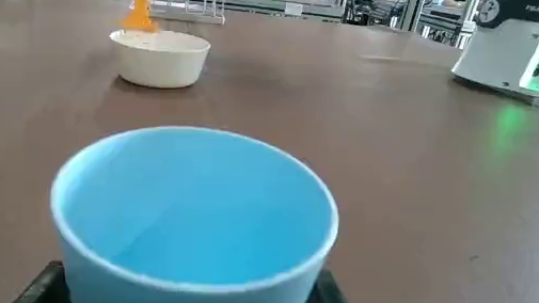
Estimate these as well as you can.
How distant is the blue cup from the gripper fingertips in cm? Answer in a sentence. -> From the fingertips, the distance to the blue cup comes to 1.4 centimetres.
